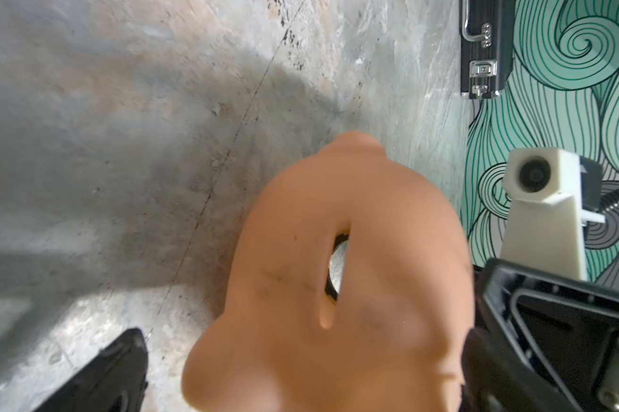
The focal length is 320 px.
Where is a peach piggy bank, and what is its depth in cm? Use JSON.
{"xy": [314, 365], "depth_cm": 9.4}
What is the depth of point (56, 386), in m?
0.102
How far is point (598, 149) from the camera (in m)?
0.626
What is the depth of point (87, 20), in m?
0.101
